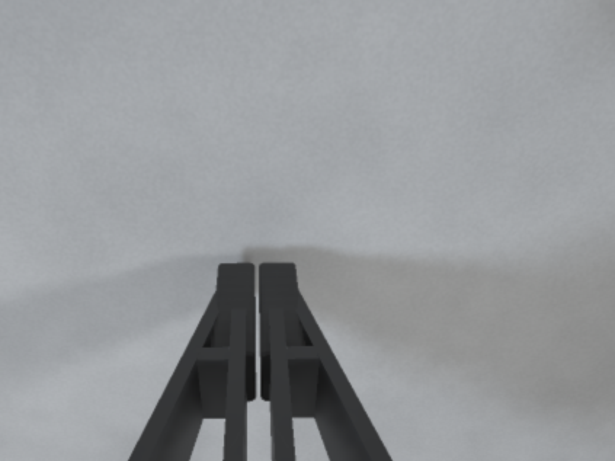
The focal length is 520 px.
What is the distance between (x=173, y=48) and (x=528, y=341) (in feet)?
0.367

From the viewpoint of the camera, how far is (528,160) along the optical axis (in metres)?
0.108

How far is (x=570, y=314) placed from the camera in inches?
5.34

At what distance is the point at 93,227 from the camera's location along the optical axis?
0.351ft

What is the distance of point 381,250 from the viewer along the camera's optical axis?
11.8cm

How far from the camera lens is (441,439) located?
0.540 ft

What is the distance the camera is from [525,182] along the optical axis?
0.365 ft

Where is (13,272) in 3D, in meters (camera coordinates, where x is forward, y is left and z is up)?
(0.112, 0.067, -0.010)

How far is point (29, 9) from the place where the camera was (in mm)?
81

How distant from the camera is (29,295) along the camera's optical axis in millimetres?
116

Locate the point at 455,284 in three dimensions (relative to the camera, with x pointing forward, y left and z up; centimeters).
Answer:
(12.6, -3.4, -1.3)

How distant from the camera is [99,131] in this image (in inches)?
3.73

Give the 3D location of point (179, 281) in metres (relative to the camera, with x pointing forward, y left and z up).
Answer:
(0.118, 0.030, -0.012)
